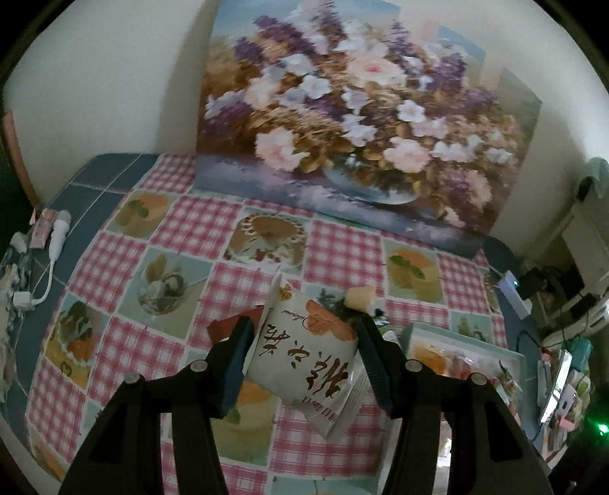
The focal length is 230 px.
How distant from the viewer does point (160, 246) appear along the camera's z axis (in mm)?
308

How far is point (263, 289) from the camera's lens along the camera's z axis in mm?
302

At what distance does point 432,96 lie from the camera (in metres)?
0.247

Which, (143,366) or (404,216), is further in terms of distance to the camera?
(404,216)

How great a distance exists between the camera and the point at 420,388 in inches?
2.36

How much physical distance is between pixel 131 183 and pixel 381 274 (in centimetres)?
52.2

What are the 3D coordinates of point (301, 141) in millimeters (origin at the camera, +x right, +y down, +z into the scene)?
(-3, -186, 327)

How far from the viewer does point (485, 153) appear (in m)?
0.279

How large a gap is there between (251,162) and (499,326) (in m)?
0.555

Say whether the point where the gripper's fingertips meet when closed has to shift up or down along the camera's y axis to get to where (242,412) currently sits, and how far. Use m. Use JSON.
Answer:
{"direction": "down", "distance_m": 0.129}

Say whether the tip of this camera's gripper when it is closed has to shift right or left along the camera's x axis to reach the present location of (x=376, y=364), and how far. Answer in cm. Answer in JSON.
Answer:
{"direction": "right", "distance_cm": 2.9}

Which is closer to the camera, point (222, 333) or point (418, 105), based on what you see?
point (222, 333)

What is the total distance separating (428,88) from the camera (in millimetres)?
241

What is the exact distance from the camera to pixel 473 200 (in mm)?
338

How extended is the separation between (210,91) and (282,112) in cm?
13.0

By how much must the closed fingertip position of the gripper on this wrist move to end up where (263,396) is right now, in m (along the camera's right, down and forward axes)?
(-0.043, 0.113, 0.094)

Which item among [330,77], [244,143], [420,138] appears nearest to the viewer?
[330,77]

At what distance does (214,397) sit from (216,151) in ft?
1.266

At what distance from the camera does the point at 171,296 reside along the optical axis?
270mm

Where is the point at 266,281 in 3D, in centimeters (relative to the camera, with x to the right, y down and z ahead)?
(-4.9, 2.7, 30.9)

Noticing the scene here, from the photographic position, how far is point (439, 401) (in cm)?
5.3

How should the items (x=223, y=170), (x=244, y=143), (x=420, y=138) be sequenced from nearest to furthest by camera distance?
(x=420, y=138)
(x=244, y=143)
(x=223, y=170)

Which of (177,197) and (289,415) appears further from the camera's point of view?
(177,197)

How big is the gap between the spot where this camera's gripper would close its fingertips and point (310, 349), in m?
0.025

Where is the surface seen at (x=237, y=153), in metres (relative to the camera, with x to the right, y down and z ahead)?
(-0.109, -0.179, 0.348)

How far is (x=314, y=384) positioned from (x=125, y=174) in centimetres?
57.1

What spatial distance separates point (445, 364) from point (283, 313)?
231mm
